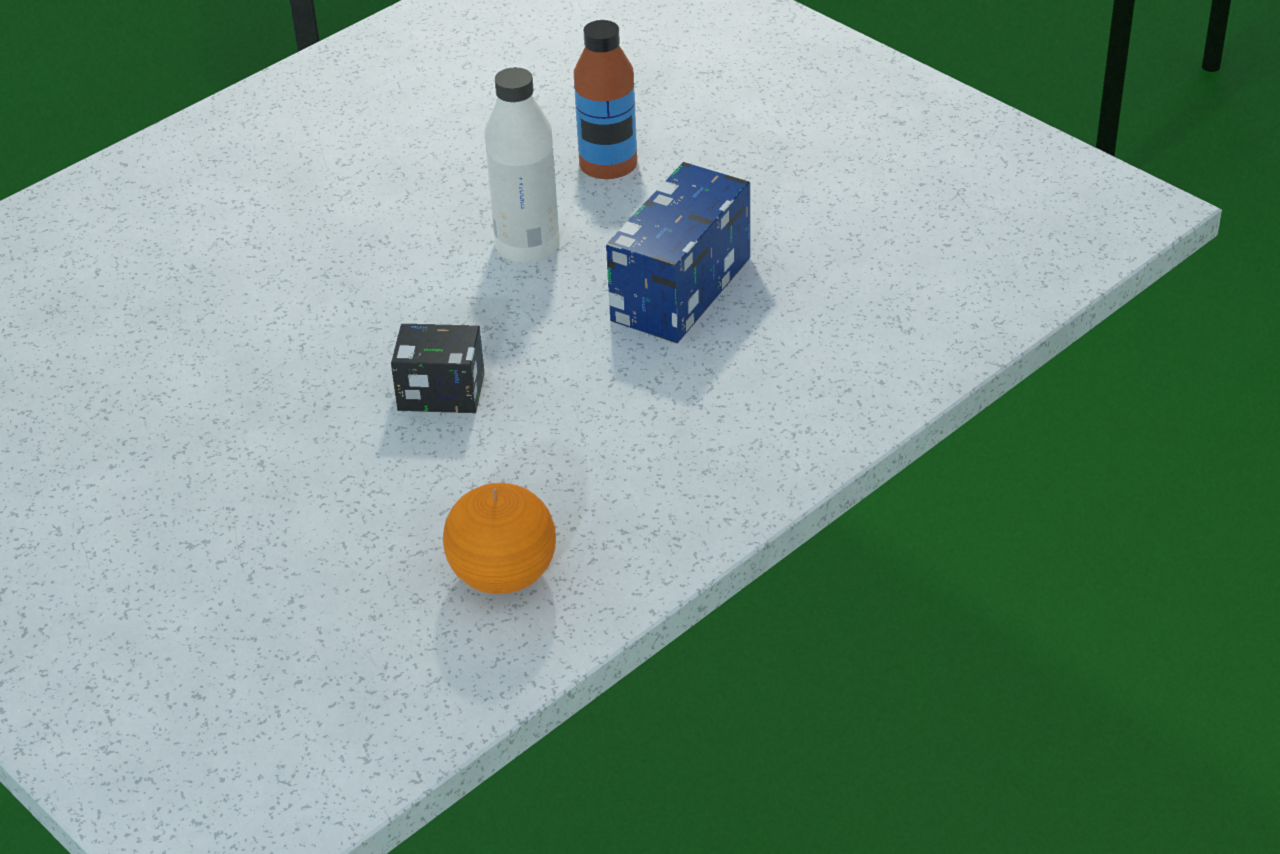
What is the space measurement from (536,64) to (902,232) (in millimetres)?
413

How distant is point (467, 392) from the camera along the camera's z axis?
1683 mm

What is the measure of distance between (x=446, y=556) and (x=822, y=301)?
1.373ft

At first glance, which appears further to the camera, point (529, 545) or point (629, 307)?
point (629, 307)

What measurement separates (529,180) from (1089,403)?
130.3cm

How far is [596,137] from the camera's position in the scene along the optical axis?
189.1cm

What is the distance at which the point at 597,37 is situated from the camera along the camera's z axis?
1839 mm

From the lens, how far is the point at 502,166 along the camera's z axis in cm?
177.5

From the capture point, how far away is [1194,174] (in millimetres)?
3252

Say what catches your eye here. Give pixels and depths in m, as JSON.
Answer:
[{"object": "bottle", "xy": [521, 171], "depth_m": 1.774}]

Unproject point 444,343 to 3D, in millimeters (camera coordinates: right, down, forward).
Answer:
(-147, -63, 1684)

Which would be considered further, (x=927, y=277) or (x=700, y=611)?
(x=927, y=277)

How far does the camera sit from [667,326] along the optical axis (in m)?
1.744

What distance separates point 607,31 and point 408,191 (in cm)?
22.3

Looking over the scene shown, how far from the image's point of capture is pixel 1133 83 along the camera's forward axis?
343.3cm

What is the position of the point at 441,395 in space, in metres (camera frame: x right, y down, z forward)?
(-0.150, -0.024, 1.687)

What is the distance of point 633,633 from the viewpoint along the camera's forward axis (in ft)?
4.997

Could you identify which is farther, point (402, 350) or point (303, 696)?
point (402, 350)
